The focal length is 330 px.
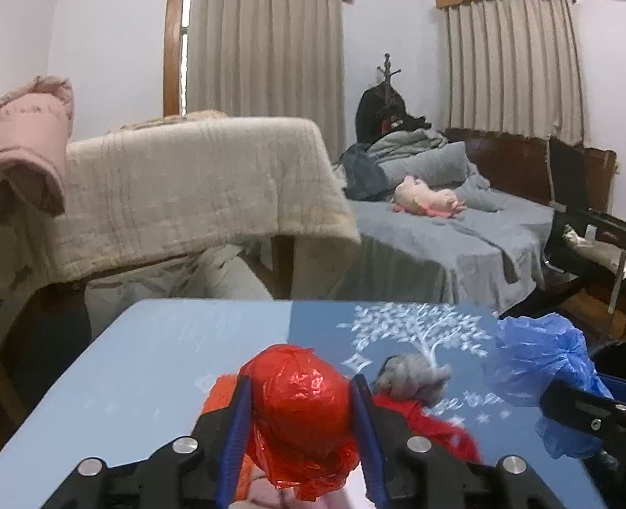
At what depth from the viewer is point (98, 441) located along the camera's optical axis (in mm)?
214

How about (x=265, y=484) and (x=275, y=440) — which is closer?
(x=275, y=440)

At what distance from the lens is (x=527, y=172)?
224.5 centimetres

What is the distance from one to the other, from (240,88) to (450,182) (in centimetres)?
179.1

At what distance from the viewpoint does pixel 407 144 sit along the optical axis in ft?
5.829

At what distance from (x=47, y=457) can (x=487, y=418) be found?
0.430 m

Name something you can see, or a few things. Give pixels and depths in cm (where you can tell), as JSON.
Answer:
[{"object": "cloth-draped table", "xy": [206, 188], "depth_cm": 63.6}, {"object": "grey wad", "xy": [413, 376], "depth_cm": 26.3}, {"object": "blue table", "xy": [153, 352], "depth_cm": 35.5}, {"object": "chair", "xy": [603, 251]}, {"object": "bed", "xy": [450, 235], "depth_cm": 101.0}, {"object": "crumpled red plastic bag", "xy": [298, 405], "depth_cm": 10.4}]

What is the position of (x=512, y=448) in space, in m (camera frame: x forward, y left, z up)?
(0.215, -0.185, -0.167)

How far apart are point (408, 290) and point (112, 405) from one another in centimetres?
86.1

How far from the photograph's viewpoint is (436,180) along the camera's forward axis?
164.8 centimetres

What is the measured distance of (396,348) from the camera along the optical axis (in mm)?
371

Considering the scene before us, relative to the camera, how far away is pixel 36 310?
127.6 cm

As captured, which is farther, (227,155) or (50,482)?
(227,155)

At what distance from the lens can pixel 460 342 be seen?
380 mm

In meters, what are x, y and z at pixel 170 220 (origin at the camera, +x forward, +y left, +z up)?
(0.616, 0.287, 0.077)

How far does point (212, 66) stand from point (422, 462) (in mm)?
2777

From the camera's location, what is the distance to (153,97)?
2.115 meters
